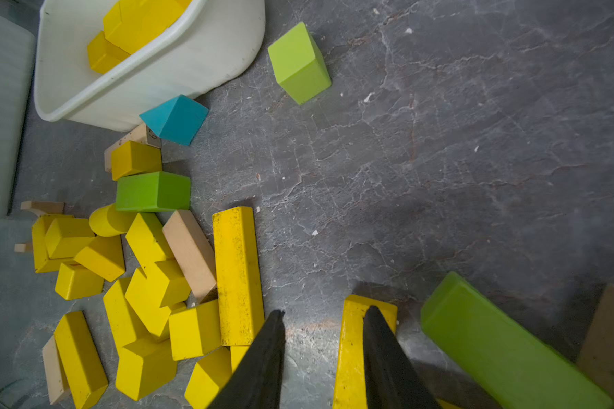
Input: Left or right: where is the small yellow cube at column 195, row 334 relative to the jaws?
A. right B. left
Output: B
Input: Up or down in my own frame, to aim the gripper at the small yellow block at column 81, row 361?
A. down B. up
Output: A
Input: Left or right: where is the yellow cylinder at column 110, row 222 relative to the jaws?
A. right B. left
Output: B
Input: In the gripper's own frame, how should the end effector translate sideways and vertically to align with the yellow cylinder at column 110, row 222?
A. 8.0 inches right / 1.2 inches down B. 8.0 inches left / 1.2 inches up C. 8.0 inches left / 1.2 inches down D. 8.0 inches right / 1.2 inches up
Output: C
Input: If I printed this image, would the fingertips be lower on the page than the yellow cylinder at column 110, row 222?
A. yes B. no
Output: A
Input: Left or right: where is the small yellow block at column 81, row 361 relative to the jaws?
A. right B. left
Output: B
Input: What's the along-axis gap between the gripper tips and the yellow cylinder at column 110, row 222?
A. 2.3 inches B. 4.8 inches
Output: B
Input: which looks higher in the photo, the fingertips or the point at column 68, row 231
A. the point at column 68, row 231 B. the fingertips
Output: A
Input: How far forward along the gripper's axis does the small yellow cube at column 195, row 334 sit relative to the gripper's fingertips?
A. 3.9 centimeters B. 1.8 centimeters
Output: A
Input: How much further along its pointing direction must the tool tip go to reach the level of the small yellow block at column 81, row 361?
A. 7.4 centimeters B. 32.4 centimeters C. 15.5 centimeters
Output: A
